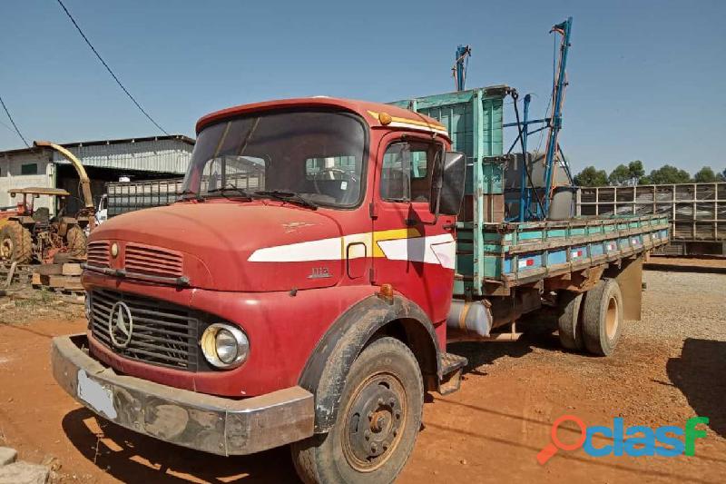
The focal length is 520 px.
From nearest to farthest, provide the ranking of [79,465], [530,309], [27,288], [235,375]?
1. [235,375]
2. [79,465]
3. [530,309]
4. [27,288]

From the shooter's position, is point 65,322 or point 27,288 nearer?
point 65,322

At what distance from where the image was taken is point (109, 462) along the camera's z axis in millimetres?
3592

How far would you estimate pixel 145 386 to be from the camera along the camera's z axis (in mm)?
2668

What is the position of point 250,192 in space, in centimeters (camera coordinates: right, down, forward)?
(-71, -31, 334)

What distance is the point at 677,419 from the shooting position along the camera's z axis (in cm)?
454

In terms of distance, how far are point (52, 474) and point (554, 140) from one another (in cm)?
1235

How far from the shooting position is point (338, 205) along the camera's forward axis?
3.21m

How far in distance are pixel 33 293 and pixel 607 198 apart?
1622cm

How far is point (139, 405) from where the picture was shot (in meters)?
2.61

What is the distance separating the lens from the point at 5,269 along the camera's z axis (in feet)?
42.5

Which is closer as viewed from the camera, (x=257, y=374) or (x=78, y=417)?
(x=257, y=374)

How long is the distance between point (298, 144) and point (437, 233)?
1244mm

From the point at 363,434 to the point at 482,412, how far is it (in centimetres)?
201

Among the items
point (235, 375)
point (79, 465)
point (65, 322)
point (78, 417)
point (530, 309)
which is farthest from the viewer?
point (65, 322)

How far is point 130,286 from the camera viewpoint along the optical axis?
2.82 metres

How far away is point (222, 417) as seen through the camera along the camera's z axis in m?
2.38

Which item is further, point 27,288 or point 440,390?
point 27,288

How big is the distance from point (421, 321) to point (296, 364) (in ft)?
3.39

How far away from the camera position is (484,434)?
4.19 m

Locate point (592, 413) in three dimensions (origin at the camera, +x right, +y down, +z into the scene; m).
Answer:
(2.04, 1.53, 4.67)

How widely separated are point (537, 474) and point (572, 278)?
286 cm

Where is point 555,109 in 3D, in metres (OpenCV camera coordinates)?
(4.83, -3.32, 13.11)
